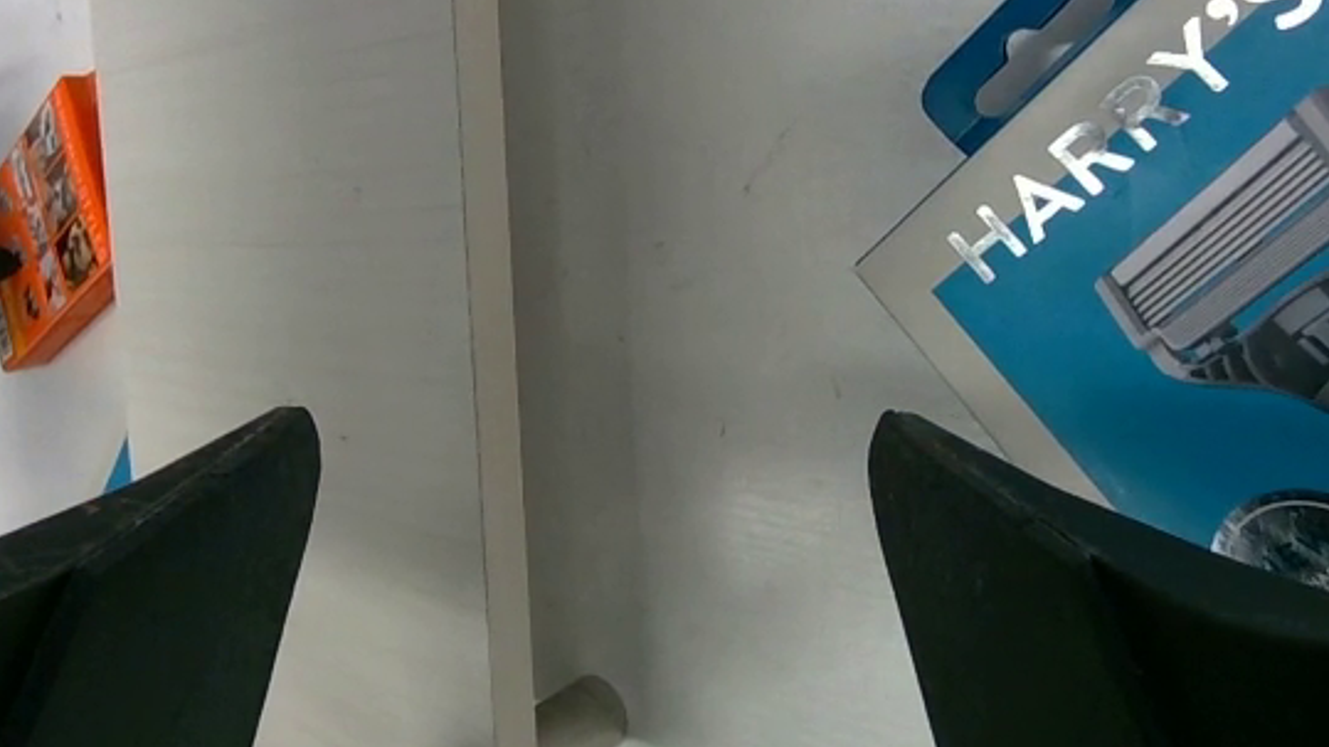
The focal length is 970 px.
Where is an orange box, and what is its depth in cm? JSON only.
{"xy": [43, 203], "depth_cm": 50.4}
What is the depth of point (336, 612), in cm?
29.8
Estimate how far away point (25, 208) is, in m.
0.520
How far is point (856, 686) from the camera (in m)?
0.259
